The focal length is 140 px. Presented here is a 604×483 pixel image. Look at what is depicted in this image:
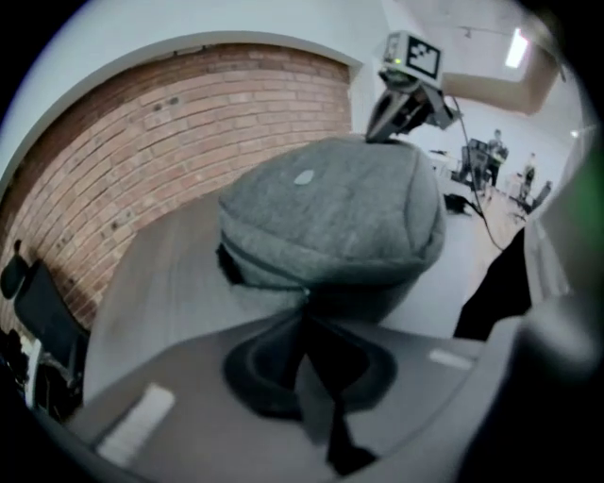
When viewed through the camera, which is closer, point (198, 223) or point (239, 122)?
point (198, 223)

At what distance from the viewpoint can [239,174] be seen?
1.988 ft

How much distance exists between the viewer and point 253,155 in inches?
23.65

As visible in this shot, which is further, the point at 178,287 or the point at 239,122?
the point at 239,122

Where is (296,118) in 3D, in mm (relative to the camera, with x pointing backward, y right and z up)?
(-620, -35, 667)

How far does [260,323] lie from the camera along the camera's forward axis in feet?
0.24

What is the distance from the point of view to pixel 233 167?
22.66 inches

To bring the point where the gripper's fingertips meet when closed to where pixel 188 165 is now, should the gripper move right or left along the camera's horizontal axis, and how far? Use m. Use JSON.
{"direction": "left", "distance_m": 0.489}

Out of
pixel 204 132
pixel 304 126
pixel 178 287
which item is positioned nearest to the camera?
pixel 178 287

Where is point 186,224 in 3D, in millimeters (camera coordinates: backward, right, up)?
(-341, -338, 52)

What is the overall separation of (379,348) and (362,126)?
46.96 inches

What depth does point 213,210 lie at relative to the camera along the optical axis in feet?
1.24

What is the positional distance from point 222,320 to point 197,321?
0.110 feet

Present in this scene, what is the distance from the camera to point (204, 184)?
532 mm

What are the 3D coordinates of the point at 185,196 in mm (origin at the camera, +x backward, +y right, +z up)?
(-501, -517, 199)

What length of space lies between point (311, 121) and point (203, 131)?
57.8cm

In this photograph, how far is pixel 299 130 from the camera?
666 millimetres

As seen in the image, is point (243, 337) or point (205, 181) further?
point (205, 181)

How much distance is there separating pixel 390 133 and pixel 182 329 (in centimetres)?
39.3

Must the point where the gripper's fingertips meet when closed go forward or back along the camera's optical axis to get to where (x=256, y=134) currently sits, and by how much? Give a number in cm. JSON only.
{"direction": "forward", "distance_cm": 45.0}

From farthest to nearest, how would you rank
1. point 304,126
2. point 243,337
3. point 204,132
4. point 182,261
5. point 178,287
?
point 304,126, point 204,132, point 182,261, point 178,287, point 243,337

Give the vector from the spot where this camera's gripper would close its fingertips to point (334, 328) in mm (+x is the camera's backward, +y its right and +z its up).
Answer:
(38, 10, 4)

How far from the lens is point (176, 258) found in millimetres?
224

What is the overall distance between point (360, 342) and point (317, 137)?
975 mm

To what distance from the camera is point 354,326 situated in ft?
0.24

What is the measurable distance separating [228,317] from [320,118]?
101.3 cm

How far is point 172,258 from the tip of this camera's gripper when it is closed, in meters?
0.29
